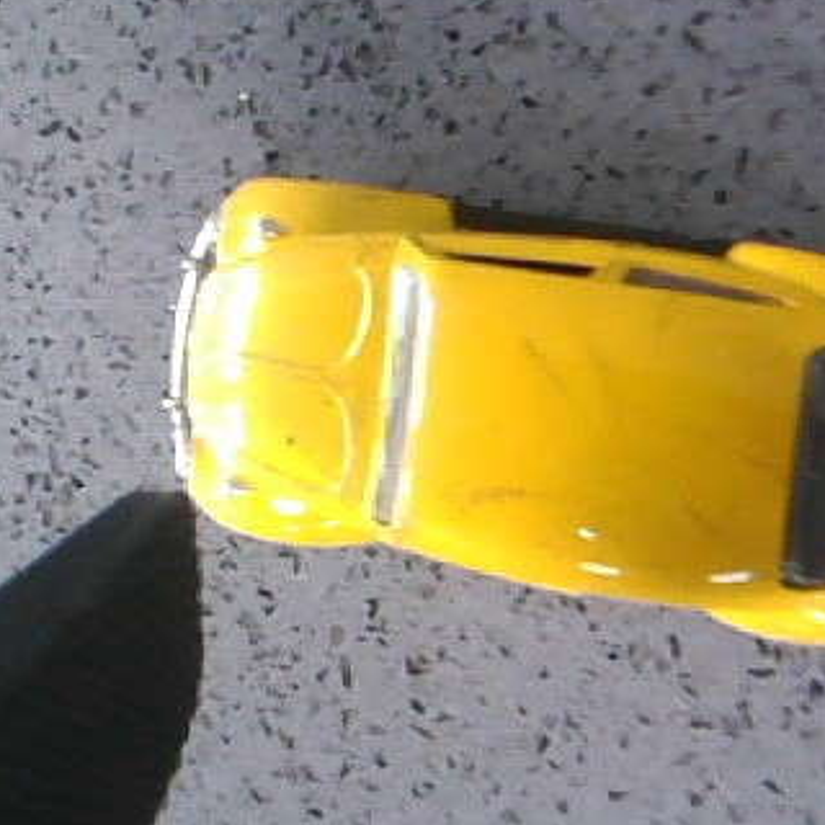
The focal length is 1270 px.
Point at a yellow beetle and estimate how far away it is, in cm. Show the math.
Position in the image: (730, 431)
Endpoints: (565, 592), (633, 243)
Size in pixels = sqrt((633 - 565)^2 + (592 - 243)^2) = 356 px
Physical size ≈ 4.0 cm
Depth = focal length * physical size / size in pixels = 1270 * 4.0 / 356 = 14.3 cm
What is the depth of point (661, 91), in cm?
17.2
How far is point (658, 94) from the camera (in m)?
0.172
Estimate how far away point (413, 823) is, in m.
0.180
